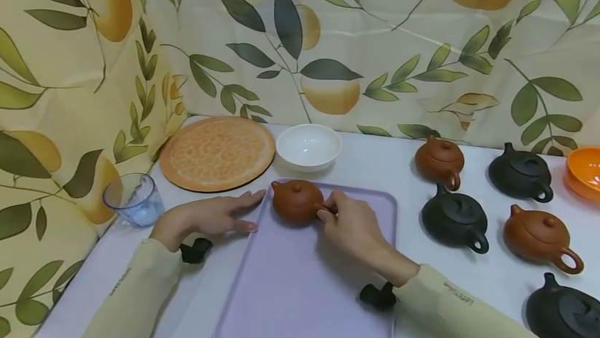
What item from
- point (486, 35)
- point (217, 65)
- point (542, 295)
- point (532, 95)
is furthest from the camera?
point (217, 65)

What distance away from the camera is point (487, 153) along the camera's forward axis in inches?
25.37

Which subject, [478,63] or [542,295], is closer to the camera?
[542,295]

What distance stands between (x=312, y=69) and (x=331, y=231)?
1.010ft

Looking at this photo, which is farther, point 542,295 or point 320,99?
point 320,99

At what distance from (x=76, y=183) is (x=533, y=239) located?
619mm

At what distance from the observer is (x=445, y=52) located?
515 mm

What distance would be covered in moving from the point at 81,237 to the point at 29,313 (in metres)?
0.112

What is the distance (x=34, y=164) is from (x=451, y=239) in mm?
549

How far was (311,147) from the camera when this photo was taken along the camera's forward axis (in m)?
0.604

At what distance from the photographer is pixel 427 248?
510mm

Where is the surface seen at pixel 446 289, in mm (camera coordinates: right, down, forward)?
(155, 140, 367)

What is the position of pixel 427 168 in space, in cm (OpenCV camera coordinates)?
(21.6, -0.1, 58.6)

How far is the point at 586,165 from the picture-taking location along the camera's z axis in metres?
0.556

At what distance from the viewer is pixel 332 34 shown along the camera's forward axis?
1.716ft

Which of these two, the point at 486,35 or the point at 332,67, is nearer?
the point at 486,35

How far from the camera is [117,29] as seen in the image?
455mm

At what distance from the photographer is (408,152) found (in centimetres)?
64.5

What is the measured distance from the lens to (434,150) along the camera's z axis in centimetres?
57.3

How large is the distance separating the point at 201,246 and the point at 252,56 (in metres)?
0.352

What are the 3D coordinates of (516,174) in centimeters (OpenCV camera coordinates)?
(34.7, 0.9, 55.1)

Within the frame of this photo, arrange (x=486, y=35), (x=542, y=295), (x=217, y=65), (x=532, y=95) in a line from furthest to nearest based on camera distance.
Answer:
(x=217, y=65), (x=532, y=95), (x=486, y=35), (x=542, y=295)

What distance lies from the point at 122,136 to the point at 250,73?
0.244 meters
